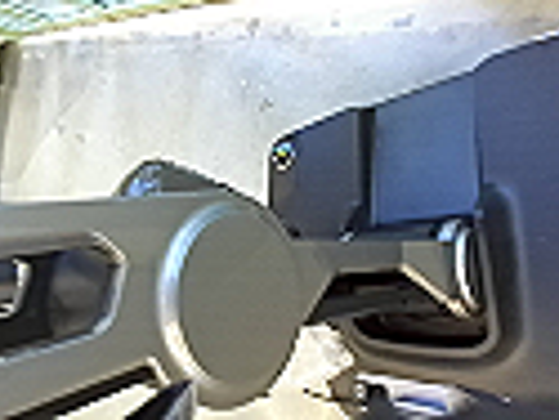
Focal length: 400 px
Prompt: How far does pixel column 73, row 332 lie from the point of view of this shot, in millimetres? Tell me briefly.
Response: Depth: 207 mm.

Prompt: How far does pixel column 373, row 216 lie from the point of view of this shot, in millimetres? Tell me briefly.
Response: Depth: 674 mm.

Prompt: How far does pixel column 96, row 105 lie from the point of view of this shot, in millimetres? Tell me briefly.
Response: Depth: 2082 mm.

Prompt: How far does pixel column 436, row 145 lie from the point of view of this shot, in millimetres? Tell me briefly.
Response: Depth: 625 mm.

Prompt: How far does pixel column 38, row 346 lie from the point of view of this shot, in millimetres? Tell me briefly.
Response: Depth: 196 mm.

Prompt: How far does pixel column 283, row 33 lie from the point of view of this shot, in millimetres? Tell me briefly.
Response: Depth: 1151 mm.

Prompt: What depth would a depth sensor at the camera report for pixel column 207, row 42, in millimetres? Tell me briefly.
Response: Somewhere near 1413 mm.

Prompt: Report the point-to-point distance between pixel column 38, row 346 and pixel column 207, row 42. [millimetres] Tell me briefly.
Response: Roughly 1389 mm in a straight line.

